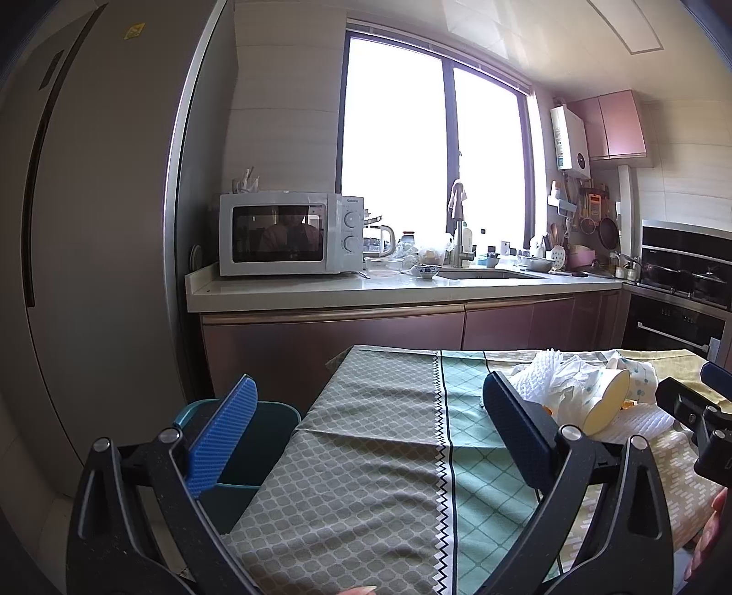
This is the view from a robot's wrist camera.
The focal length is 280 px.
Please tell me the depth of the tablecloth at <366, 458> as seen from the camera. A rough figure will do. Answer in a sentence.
It's about 9 inches away.
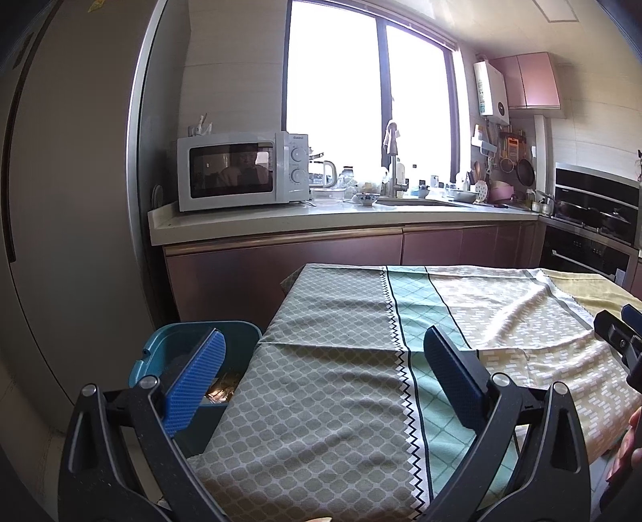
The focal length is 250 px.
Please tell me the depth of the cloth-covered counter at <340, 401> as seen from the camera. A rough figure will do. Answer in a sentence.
It's about 7 inches away.
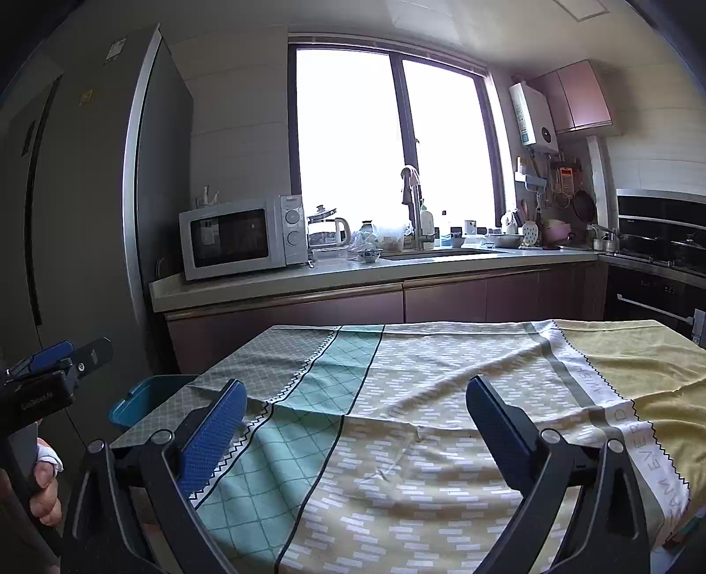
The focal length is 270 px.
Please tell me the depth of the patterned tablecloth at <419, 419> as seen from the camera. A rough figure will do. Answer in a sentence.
It's about 10 inches away.
